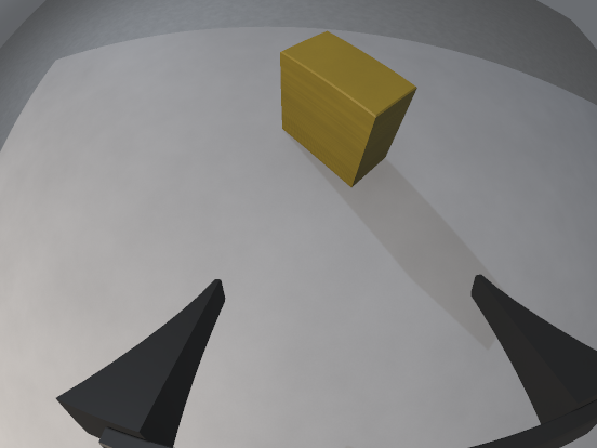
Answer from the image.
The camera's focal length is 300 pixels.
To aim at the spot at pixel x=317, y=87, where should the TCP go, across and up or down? 15 millimetres to the left and 80 millimetres up should do it.
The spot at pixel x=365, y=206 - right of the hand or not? yep
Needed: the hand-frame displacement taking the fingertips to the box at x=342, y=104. You'd move 1 millimetre to the left, 70 millimetres up and 62 millimetres forward.
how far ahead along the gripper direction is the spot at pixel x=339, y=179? Close to 103 millimetres.
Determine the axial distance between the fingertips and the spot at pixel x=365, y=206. I'd say 90 millimetres.
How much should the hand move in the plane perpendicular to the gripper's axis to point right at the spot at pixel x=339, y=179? Move 1 millimetre to the left and 19 millimetres up to align with the spot at pixel x=339, y=179.
